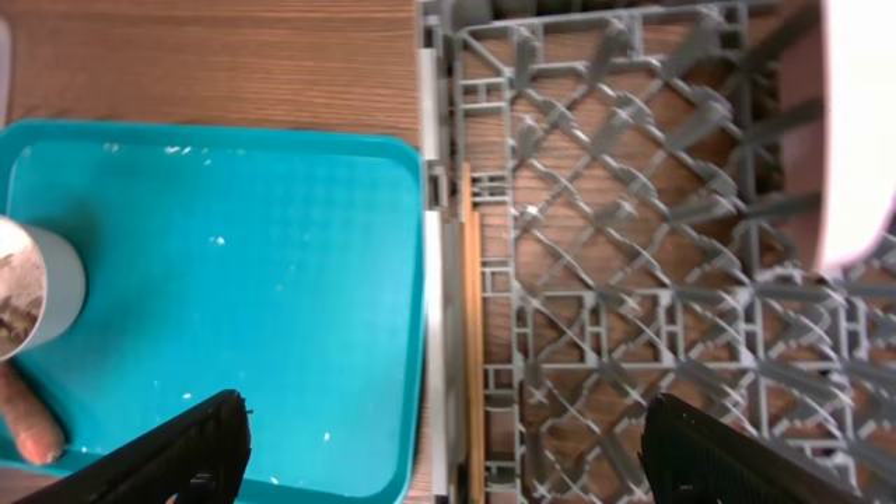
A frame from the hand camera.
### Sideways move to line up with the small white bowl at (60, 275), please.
left 31.8 centimeters

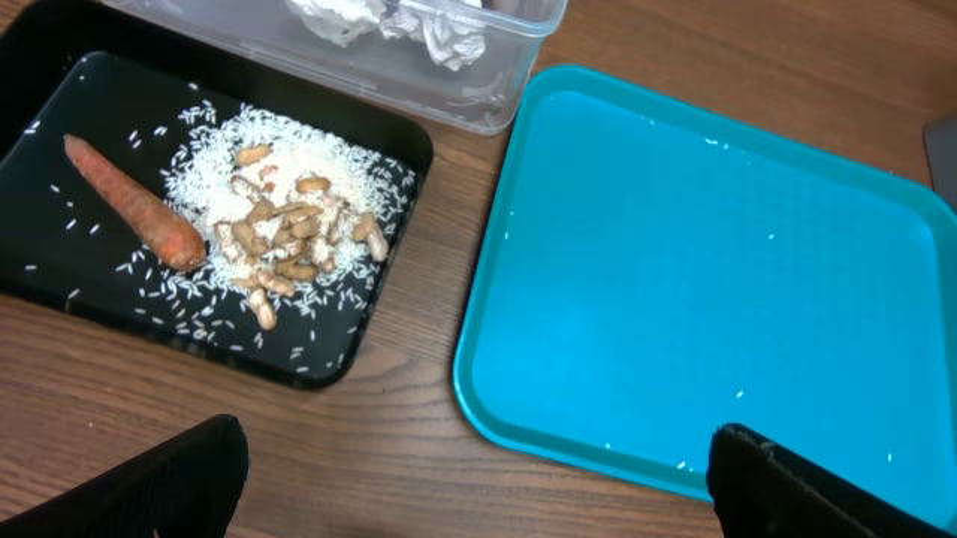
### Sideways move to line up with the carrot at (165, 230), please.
left 18.4 centimeters

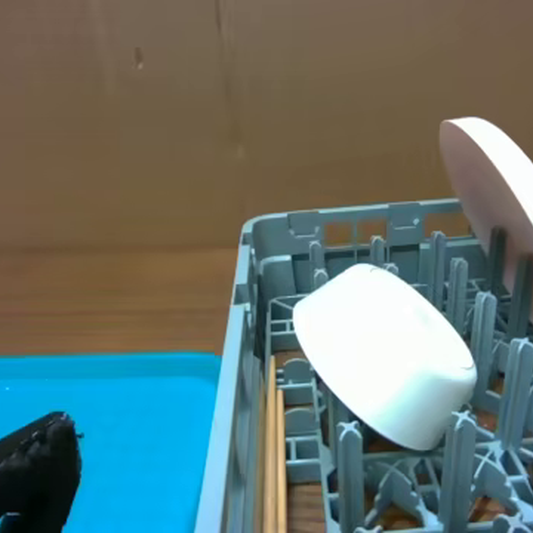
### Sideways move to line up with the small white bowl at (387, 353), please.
right 4.0 centimeters

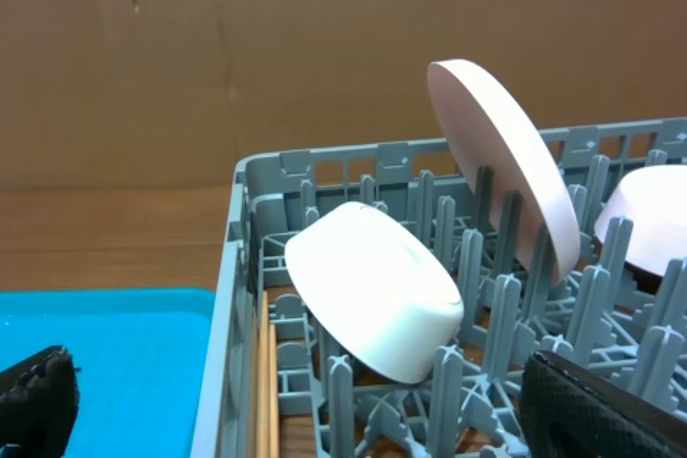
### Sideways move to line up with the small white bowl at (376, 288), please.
right 4.0 centimeters

